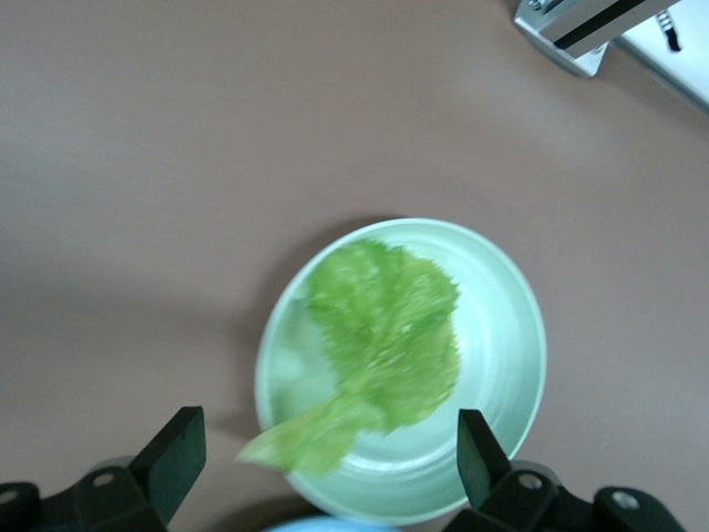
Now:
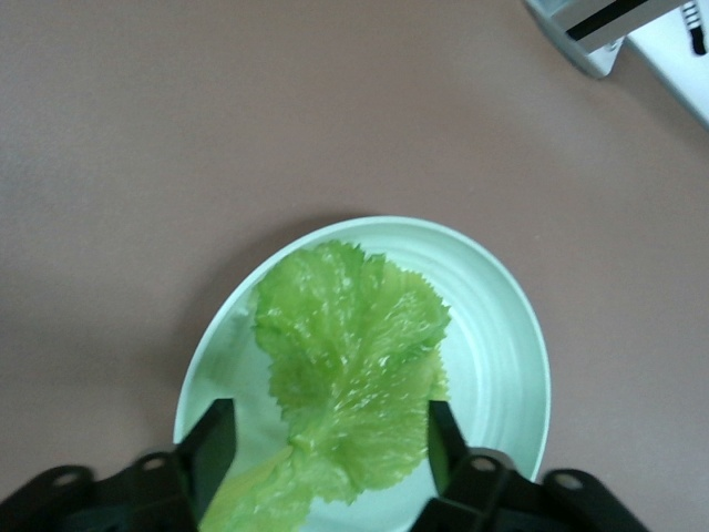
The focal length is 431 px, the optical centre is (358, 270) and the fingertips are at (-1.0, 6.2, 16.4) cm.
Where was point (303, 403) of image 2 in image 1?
[346, 360]
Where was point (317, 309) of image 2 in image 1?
[352, 292]
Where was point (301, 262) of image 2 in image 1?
[339, 258]
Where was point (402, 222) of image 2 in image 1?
[417, 222]
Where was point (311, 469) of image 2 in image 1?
[355, 408]
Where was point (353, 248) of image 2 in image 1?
[378, 244]
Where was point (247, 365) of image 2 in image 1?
[303, 334]
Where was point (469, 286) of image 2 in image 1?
[474, 268]
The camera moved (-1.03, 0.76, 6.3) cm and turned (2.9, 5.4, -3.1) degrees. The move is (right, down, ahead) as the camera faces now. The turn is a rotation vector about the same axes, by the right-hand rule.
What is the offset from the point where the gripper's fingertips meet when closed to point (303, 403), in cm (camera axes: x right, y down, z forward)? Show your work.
Same point in image 1: (346, 360)
Lens distortion: small
Corrected for the turn = (346, 360) rotated by (-2.9, -5.4, 3.1) degrees = (299, 382)
Shift in y = 382 - 403 = -21 px
Pixels from centre = 382 - 270 = 112 px
Depth = (focal length * move down - pixels from centre * move ahead) / shift = (431 * 0.76 - 112 * 6.3) / (-21) = (327.56 - 705.6) / (-21) = -378.04 / (-21) = 18.0 cm
Right of the camera = (x - centre x) * depth / focal length = (303 - 358) * 18.0 / 431 = -2.3 cm
Down from the camera = (y - centre y) * depth / focal length = (403 - 270) * 18.0 / 431 = 5.6 cm
From the fingertips = (right, down, depth) - fingertips = (-2.3, 5.6, 18.0) - (-1.0, 6.2, 16.4) = (-1.3, -0.6, 1.6) cm
Between the fingers? no
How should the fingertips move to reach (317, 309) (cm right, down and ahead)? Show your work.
Same point in image 1: (352, 292)
Lens distortion: small
Corrected for the turn = (352, 292) rotated by (-2.9, -5.4, 3.1) degrees = (309, 313)
Shift in x = 309 - 317 = -8 px, too small to triangulate
Depth ≈ 19.3 cm
Right of the camera = (x - centre x) * depth / focal length = (317 - 358) * 19.3 / 431 = -1.8 cm
Down from the camera = (y - centre y) * depth / focal length = (309 - 270) * 19.3 / 431 = 1.7 cm
From the fingertips = (right, down, depth) - fingertips = (-1.8, 1.7, 19.3) - (-1.0, 6.2, 16.4) = (-0.8, -4.5, 2.9) cm
Between the fingers? no
